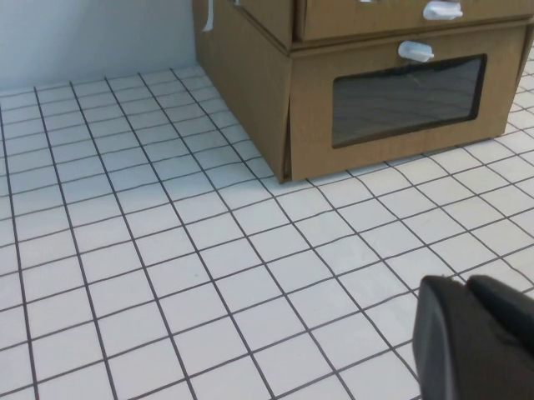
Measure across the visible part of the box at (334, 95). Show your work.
Real size ≈ 34.7 cm
Edge pixels: (216, 88), (509, 107)
Apparent size = √((509 - 216)² + (107 - 88)²) = 294 px
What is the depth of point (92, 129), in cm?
59.5
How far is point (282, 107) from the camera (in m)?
0.467
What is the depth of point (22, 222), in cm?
46.8
